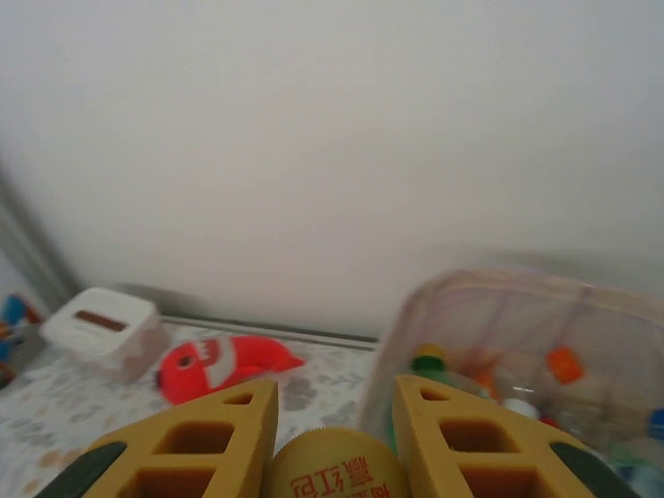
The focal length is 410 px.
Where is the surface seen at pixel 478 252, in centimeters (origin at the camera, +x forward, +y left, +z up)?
(58.0, -20.7, -0.6)

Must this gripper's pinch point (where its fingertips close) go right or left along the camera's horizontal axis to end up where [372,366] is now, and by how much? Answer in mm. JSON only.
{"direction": "right", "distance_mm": 30}

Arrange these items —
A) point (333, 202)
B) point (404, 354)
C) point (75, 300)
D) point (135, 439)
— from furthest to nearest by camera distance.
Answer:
point (75, 300)
point (333, 202)
point (404, 354)
point (135, 439)

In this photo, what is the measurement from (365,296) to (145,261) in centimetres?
44.9

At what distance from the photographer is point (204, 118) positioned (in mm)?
564

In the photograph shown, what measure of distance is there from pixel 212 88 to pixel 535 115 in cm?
39.6

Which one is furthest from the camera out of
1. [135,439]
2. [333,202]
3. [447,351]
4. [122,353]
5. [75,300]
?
[75,300]

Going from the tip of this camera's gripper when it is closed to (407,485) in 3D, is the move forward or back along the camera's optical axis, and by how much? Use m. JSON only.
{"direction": "back", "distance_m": 0.022}

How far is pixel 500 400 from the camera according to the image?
39.0 cm

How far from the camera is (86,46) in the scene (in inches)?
21.45

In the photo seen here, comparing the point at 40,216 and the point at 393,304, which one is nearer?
the point at 393,304

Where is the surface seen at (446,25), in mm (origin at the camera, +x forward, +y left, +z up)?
(417, -117, 229)

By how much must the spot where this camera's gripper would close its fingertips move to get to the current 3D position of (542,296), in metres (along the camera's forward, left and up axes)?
(0.273, -0.188, -0.009)

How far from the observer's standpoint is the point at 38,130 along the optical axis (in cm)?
67.0

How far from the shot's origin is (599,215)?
49.8 centimetres

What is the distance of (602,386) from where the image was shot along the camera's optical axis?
379 millimetres

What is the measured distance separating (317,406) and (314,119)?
41.9cm

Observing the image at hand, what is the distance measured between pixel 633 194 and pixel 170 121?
60.5cm

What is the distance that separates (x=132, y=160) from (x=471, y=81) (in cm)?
51.9

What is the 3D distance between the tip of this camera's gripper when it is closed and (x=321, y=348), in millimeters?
634

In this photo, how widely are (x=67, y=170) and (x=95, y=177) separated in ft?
0.186

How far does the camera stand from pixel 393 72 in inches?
18.06

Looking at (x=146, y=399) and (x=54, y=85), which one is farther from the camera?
(x=146, y=399)

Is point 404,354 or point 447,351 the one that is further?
point 447,351

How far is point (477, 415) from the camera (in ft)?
0.235

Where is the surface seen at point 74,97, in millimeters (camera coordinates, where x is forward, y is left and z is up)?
(605, 387, 226)

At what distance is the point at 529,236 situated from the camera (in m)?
0.541
